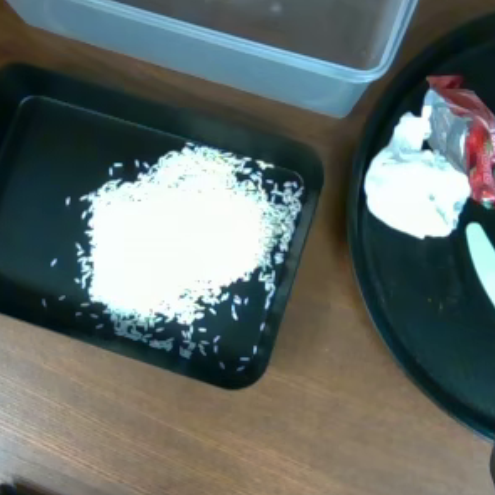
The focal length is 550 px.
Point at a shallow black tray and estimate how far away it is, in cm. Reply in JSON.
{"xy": [57, 128], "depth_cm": 45.0}
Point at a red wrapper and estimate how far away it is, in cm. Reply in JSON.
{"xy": [468, 140], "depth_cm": 39.2}
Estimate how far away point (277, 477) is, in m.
0.400
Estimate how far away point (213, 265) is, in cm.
42.7
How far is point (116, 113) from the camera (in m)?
0.447
